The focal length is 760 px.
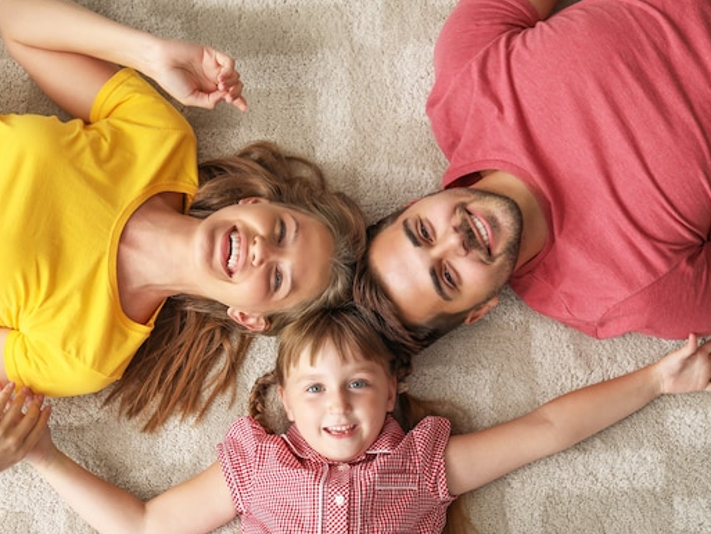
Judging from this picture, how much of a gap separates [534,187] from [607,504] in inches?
24.2

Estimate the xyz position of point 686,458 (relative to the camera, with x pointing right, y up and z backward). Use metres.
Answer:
(0.63, -0.36, -1.45)

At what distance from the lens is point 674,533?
1.43m

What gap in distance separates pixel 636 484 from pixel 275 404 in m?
0.70

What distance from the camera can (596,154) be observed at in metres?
1.33

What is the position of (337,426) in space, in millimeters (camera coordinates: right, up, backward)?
(-30, -266, -1273)

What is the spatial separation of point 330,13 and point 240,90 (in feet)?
1.16

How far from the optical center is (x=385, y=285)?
50.6 inches

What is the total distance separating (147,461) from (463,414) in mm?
612

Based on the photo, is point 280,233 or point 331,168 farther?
point 331,168

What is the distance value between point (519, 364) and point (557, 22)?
2.10 ft

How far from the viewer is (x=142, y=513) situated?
1.38m

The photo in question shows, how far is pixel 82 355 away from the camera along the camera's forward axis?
1.30 m

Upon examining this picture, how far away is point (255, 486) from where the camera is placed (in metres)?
1.34

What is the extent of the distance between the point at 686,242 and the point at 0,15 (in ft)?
4.35

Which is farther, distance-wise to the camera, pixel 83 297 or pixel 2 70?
pixel 2 70

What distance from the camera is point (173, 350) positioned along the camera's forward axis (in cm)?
146

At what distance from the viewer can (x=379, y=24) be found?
159 centimetres

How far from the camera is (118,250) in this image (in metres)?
1.34

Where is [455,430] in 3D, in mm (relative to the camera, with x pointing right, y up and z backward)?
(191, -314, -1465)

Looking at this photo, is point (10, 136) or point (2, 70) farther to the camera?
point (2, 70)
